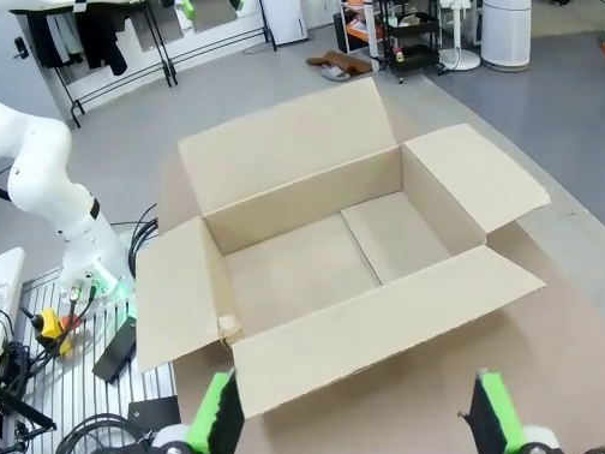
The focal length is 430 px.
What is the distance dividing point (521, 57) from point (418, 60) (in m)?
0.84

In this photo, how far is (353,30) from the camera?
331.1 centimetres

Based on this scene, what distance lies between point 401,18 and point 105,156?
2523mm

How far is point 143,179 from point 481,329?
8.611 feet

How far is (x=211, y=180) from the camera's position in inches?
26.38

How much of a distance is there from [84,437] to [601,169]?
2594 mm

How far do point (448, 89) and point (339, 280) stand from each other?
8.771ft

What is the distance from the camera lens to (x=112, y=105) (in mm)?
4002

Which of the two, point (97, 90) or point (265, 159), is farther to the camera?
point (97, 90)

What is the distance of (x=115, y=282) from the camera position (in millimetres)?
930

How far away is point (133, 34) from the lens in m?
3.72

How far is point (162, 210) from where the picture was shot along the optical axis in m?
0.88

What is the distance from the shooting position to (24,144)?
26.73 inches

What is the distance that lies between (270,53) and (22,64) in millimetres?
2410

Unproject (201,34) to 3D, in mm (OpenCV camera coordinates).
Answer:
(-1042, -1955, 3972)

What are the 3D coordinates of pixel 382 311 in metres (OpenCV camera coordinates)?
(0.091, 0.096, 0.477)

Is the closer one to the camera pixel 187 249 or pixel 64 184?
pixel 187 249

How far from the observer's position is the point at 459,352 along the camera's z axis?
1.710ft

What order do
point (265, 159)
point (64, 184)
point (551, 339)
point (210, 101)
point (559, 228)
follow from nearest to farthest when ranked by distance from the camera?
point (551, 339)
point (265, 159)
point (64, 184)
point (559, 228)
point (210, 101)

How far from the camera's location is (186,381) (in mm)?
577

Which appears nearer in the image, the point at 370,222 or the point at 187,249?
the point at 187,249

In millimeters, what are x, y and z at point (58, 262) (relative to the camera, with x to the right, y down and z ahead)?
(-1515, 194, 2350)

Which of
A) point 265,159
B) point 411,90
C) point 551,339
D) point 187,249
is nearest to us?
point 551,339
